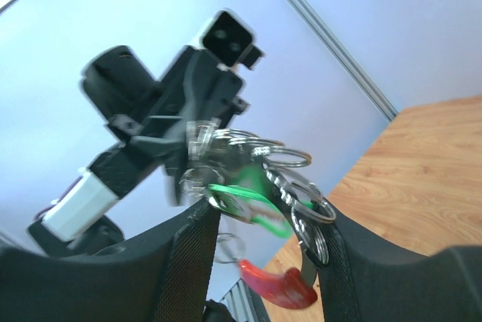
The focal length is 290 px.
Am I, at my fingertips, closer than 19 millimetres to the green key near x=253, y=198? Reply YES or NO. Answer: NO
